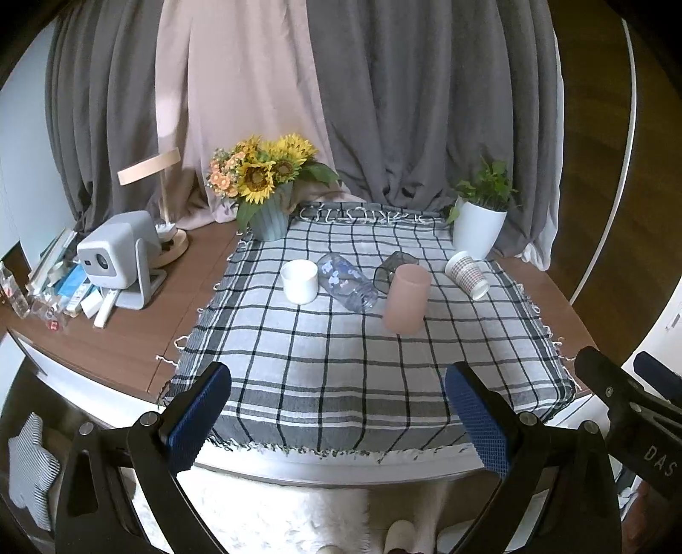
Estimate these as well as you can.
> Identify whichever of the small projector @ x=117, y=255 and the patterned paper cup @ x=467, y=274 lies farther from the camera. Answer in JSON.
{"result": "patterned paper cup"}
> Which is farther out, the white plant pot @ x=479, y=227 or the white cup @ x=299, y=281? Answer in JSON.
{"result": "white plant pot"}
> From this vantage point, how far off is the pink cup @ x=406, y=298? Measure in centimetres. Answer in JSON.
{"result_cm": 39.7}
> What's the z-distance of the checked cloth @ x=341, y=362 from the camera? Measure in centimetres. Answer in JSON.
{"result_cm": 39.4}
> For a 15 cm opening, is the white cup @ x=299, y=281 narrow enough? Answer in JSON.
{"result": true}
